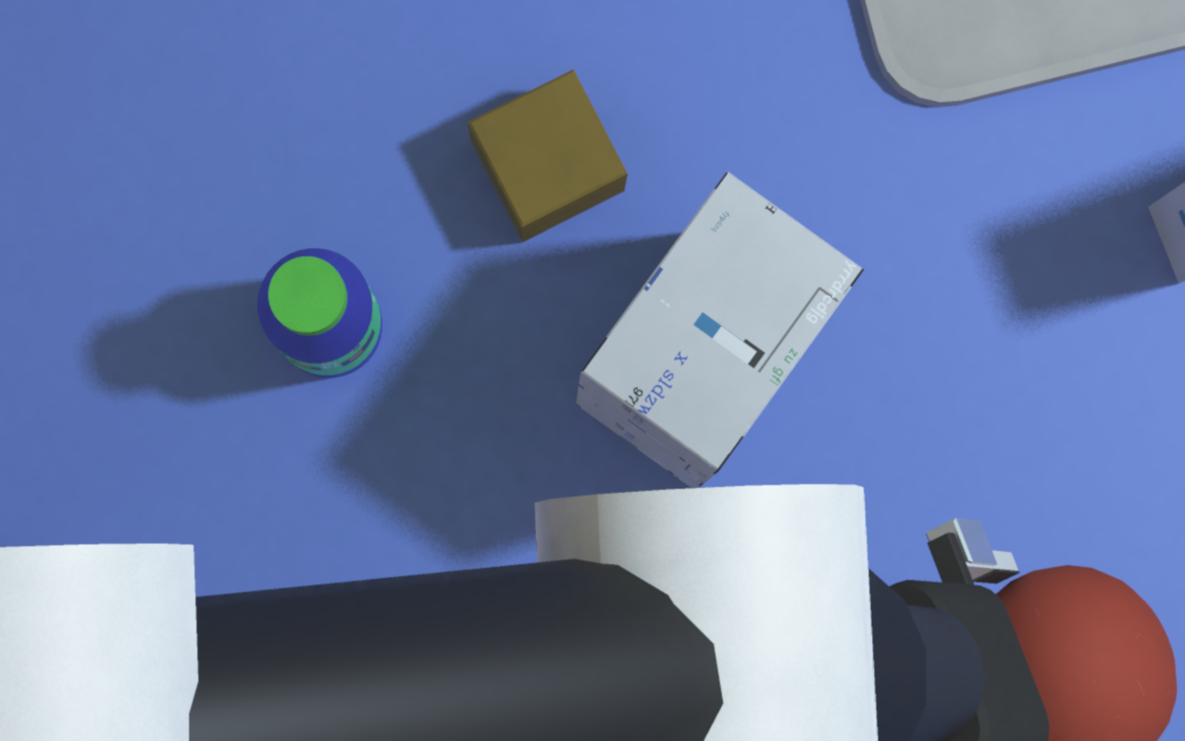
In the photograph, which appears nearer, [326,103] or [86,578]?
[86,578]

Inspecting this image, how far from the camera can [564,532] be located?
78.7cm

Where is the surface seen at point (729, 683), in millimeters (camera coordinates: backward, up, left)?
(-762, -86, -38)

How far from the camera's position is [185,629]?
2.134 feet

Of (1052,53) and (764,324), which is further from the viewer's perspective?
(1052,53)

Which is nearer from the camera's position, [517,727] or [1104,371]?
[517,727]

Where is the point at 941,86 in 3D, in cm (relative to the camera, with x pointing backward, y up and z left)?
(-121.1, 12.4, -15.3)

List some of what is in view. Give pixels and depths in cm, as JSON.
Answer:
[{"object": "box", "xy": [715, 332], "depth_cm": 104.0}]

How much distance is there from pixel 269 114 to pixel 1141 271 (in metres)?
0.388

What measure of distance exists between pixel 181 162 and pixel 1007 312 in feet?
1.202

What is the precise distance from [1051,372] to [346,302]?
1.042ft

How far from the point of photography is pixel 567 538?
2.576 ft

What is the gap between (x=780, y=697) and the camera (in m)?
0.765

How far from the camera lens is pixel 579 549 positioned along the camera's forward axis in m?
0.781

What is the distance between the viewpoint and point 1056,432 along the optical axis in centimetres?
120.2

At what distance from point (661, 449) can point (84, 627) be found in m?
0.519

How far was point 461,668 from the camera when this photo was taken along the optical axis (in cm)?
70.5

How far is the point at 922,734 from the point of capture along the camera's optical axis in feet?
2.927
